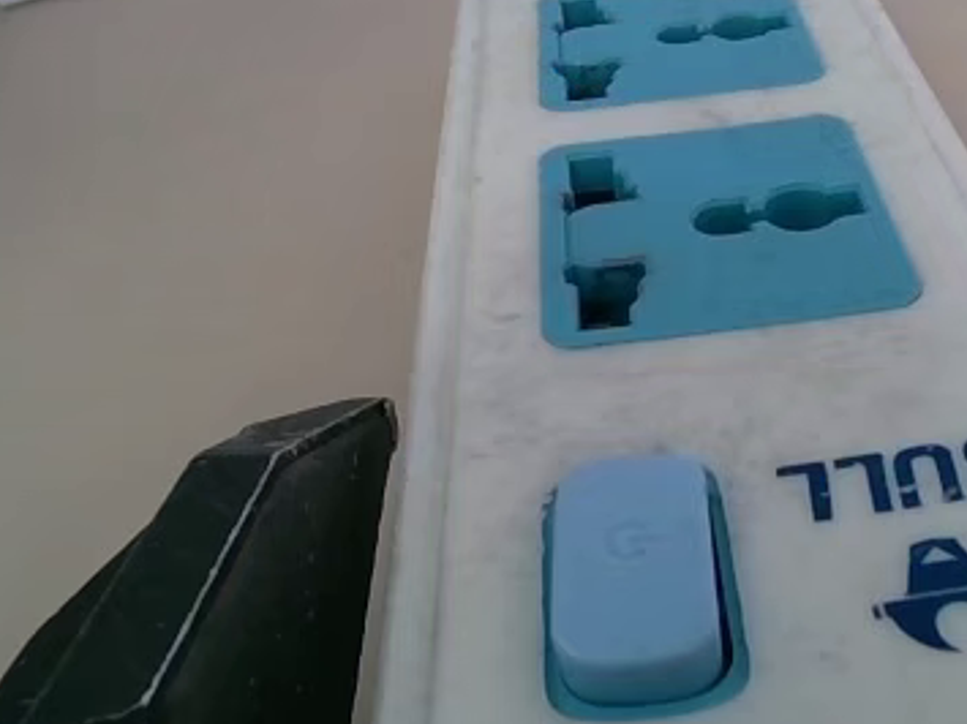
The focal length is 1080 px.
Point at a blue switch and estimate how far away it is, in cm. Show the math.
Location: (638, 578)
Edges: (638, 458), (647, 714)
Span in pixels = √((647 − 638)² + (714 − 458)²) = 256 px
Real span ≈ 1.7 cm
Distance = focal length × real span ÷ span in pixels = 1080 × 1.7 ÷ 256 = 7.2 cm
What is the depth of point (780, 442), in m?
0.080
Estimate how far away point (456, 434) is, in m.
0.084
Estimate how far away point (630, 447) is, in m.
0.081
